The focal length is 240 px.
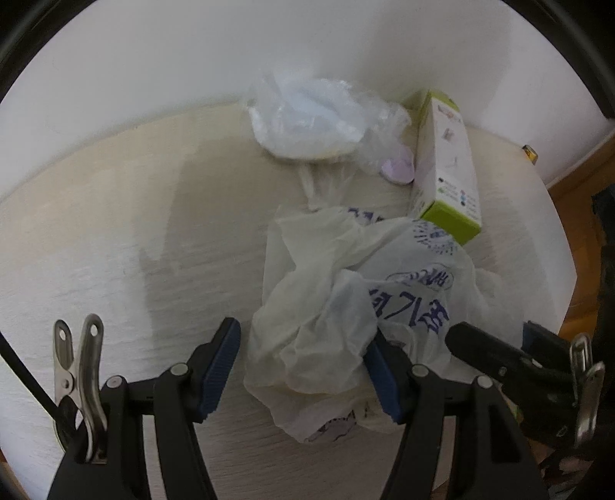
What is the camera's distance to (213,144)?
149mm

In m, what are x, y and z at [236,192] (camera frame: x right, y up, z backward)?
(-0.042, 0.043, -0.140)

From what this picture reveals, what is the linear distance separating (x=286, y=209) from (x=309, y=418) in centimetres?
11.6

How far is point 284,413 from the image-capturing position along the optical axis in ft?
0.31

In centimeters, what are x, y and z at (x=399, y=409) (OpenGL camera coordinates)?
(3.1, -4.7, -6.0)

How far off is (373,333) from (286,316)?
3.5 cm

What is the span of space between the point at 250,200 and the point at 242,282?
0.05m

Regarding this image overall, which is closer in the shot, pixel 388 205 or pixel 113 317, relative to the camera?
pixel 113 317

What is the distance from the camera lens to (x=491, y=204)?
19.5 cm

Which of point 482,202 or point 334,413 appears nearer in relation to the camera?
point 334,413

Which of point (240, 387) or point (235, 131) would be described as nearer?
point (240, 387)

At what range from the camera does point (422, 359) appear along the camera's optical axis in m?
0.10

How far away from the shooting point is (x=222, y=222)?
13.3cm

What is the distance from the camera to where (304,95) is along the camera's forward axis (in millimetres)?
154

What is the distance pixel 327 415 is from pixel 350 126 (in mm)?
179

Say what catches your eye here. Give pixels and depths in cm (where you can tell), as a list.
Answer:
- crumpled white plastic bag [327,292]
- pale wooden table [115,239]: 11.6 cm
- long green-and-white carton [446,169]: 12.6 cm

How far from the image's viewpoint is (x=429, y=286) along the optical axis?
96 mm

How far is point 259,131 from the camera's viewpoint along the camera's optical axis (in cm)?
15.2
